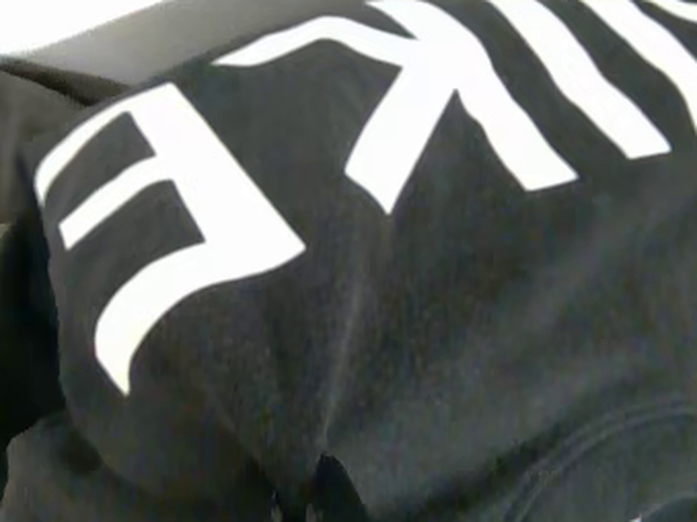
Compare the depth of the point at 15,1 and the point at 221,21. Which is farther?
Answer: That's the point at 221,21.
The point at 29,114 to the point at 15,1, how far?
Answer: About 3.9 cm.
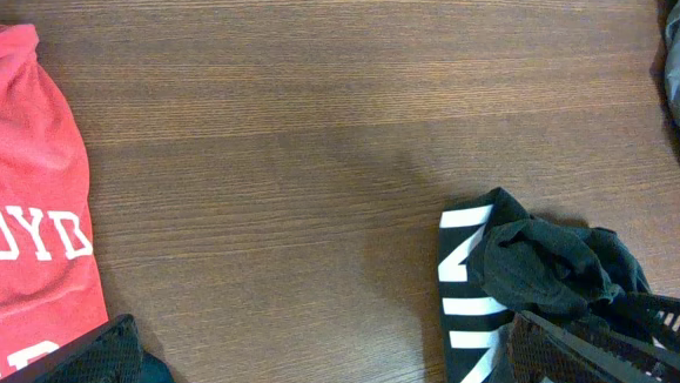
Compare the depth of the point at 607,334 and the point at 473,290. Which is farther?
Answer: That's the point at 473,290.
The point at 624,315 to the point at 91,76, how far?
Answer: About 46.2 cm.
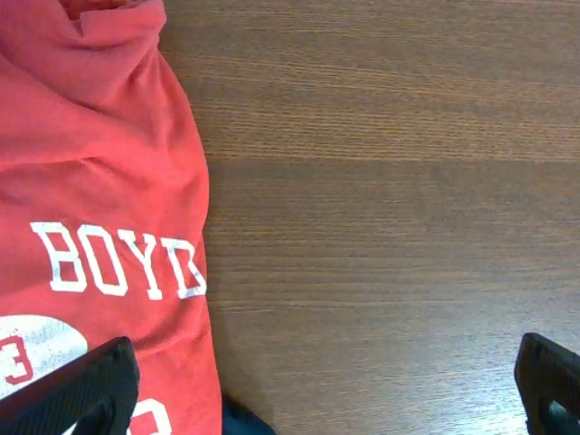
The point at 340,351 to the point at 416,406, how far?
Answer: About 7.1 cm.
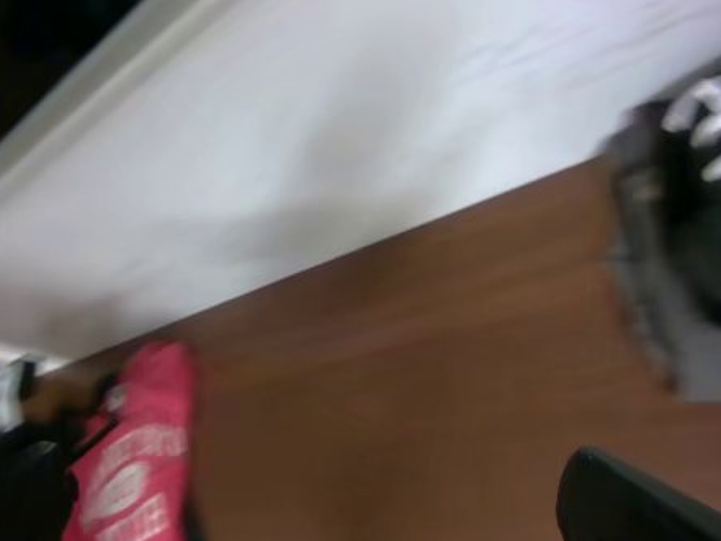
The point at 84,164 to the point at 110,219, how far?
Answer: About 11.0 cm.
